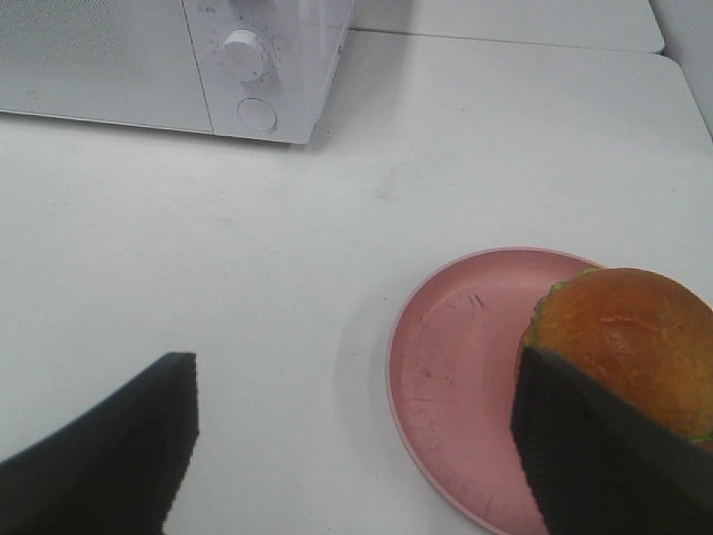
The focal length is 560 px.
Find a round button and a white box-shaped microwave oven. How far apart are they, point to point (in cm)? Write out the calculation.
Round button: pixel (259, 115), depth: about 50.3 cm
White box-shaped microwave oven: pixel (167, 60), depth: about 47.5 cm
Difference in the image plane: about 8.2 cm
Depth difference = 50.3 - 47.5 = 2.8 cm
Total distance = sqrt(difference in the image plane^2 + depth difference^2) = sqrt(8.2^2 + 2.8^2) = 8.7 cm
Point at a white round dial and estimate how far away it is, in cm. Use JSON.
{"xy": [244, 54], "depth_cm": 43.9}
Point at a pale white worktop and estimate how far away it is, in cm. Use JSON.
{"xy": [222, 256], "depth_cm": 45.4}
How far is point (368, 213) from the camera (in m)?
0.488
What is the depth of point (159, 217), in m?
0.483
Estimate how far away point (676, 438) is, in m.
0.082
